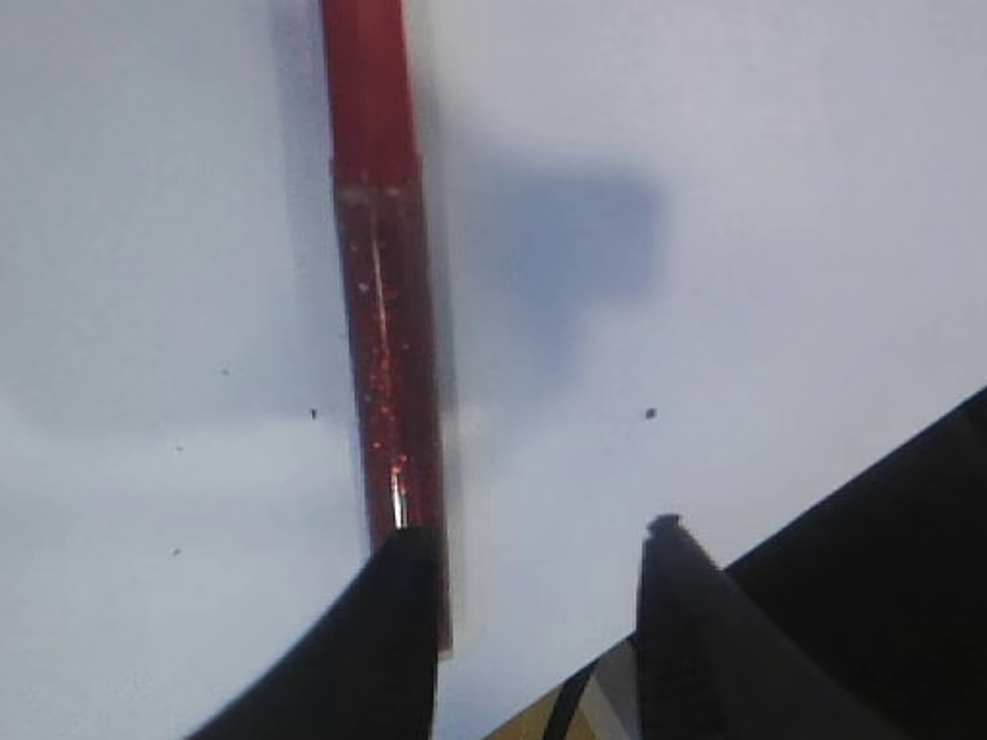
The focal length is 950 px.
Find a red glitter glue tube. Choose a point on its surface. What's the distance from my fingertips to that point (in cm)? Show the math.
Where the fingertips would meet: at (541, 593), depth ~ 12.0 cm
Red glitter glue tube: at (384, 270), depth ~ 14.5 cm
Ahead = object depth - fingertip depth = 14.5 - 12.0 = 2.5 cm
Right of the fingertips ~ -2.4 cm
Down from the fingertips ~ -4.3 cm
Straight-line distance = sqrt(ahead**2 + right**2 + down**2) = sqrt(2.5**2 + (-2.4)**2 + (-4.3)**2) = 5.5 cm
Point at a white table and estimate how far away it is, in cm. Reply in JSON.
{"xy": [831, 145], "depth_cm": 15.6}
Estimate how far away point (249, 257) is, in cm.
15.4
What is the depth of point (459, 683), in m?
0.20
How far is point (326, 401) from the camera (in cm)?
16.6
